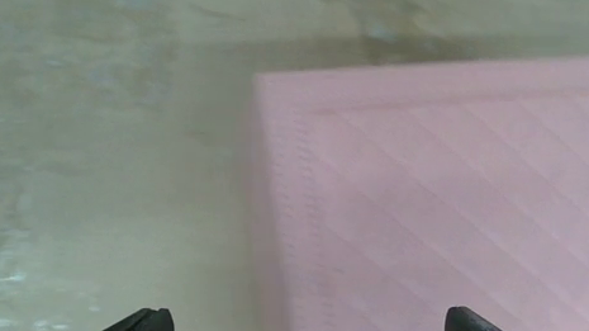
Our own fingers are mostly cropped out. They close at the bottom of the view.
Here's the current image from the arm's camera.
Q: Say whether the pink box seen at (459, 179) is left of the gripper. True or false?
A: False.
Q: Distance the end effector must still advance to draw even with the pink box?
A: 12.0 cm.
